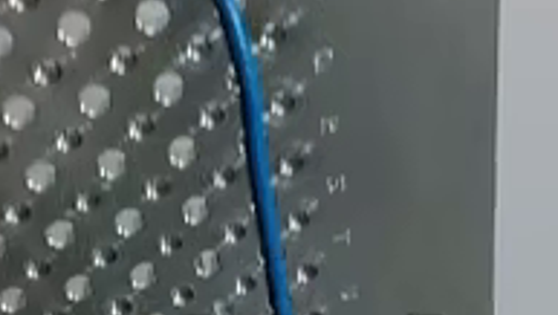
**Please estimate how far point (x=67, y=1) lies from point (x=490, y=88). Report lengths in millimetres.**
118 millimetres

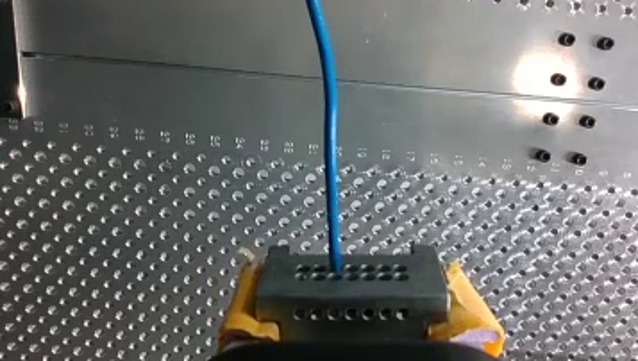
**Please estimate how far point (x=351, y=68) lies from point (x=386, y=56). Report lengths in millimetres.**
29 millimetres

